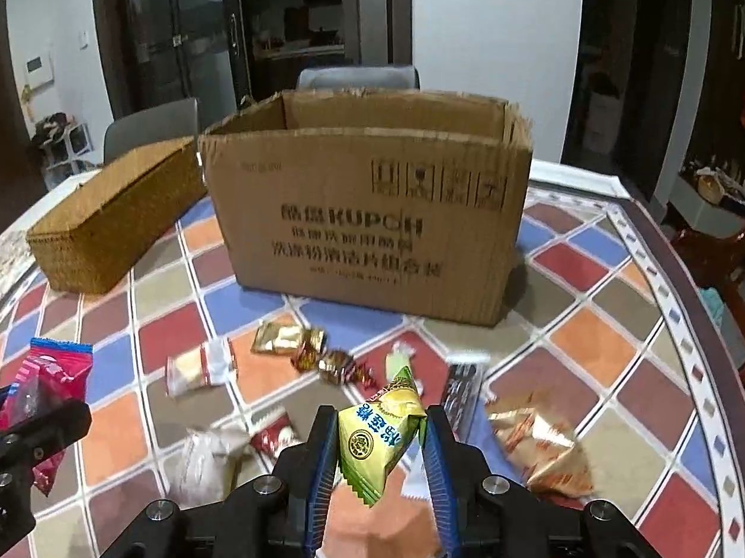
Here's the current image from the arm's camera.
The distance from the camera to the wicker basket @ x=86, y=242 is 296 millimeters.
The breadth of the yellow-green snack packet @ x=376, y=429 is about 24 millimeters.
Given the yellow-green snack packet @ x=376, y=429 and the cardboard box @ x=382, y=200, the farther one from the lens is the cardboard box.
